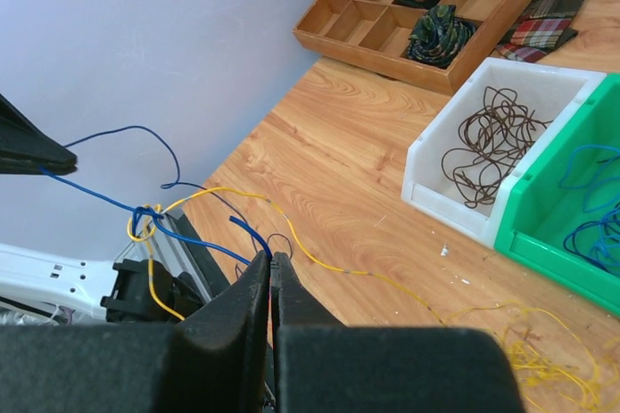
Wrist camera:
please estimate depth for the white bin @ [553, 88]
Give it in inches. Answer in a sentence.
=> The depth of the white bin @ [553, 88] is 15.1 inches.
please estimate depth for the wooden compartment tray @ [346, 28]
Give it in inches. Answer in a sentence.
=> The depth of the wooden compartment tray @ [346, 28] is 27.0 inches.
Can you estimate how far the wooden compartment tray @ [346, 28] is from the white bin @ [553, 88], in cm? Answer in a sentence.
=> Between the white bin @ [553, 88] and the wooden compartment tray @ [346, 28], the distance is 39.9 centimeters.
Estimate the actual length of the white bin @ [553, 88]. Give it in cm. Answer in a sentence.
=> The maximum extent of the white bin @ [553, 88] is roughly 18.4 centimeters.
